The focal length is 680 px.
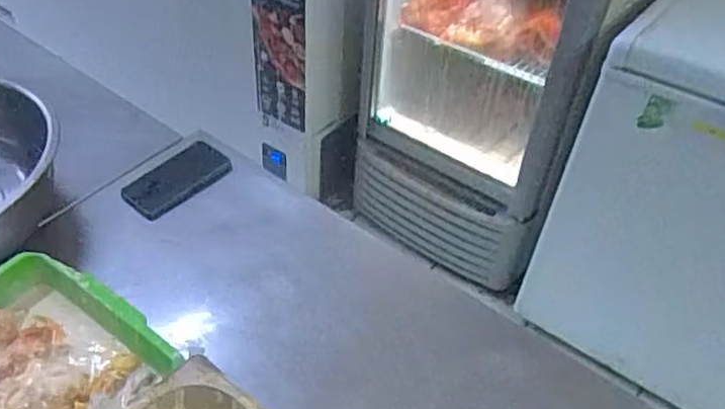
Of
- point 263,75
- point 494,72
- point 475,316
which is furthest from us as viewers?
point 263,75

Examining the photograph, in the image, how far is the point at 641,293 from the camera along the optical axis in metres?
1.605

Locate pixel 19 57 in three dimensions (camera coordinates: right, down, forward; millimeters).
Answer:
(-685, -299, 1292)

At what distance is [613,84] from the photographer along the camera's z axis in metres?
1.403

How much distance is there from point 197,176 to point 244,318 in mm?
281

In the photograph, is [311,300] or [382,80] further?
[382,80]

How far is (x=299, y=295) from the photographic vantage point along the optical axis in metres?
0.881

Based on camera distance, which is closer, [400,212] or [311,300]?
[311,300]

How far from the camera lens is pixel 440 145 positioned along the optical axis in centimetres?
190.4

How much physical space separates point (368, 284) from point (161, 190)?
35.2 cm

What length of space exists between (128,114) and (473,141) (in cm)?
99.0

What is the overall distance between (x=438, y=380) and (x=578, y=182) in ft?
3.060

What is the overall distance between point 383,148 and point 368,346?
118.1cm

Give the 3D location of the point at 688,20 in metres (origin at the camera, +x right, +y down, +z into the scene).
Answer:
(0.556, -0.314, 1.367)

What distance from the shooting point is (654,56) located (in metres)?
1.304

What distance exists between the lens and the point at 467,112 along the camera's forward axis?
1.818m

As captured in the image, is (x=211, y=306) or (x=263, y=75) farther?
(x=263, y=75)

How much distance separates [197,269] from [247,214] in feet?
0.390

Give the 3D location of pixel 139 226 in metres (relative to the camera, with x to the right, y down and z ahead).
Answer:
(-0.326, 0.031, 0.955)

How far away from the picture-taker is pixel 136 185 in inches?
39.62

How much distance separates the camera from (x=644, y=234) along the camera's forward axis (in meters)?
1.552

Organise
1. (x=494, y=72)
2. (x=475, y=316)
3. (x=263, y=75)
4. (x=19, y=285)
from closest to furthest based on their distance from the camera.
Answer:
(x=19, y=285) < (x=475, y=316) < (x=494, y=72) < (x=263, y=75)

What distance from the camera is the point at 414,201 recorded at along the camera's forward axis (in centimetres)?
193.2
